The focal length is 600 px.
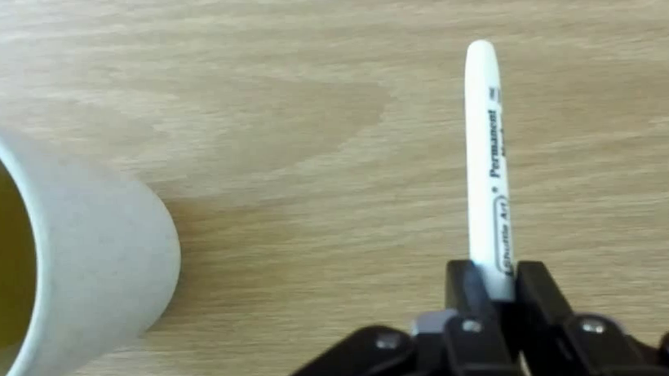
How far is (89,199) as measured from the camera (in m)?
0.198

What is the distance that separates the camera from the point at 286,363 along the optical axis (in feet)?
0.812

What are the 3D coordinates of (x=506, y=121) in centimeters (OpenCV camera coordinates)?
(6.6, -2.6, 22.8)

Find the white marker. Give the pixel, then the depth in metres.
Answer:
(488, 152), 0.174 metres

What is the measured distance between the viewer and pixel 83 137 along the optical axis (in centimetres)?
28.2

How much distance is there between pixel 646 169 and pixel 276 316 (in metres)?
0.157

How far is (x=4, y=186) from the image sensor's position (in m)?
0.250

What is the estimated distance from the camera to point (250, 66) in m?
0.261

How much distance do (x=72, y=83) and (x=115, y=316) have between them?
125 millimetres

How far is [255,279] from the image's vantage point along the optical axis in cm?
25.4

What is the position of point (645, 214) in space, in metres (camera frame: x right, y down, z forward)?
(0.115, 0.009, 0.211)

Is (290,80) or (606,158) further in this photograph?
(290,80)

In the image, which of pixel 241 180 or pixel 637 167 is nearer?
pixel 637 167

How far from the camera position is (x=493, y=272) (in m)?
0.157

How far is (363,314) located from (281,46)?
11.6 centimetres

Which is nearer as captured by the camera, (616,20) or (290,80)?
(616,20)

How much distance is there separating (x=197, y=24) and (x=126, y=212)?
9.4cm

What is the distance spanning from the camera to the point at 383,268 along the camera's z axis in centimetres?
23.8
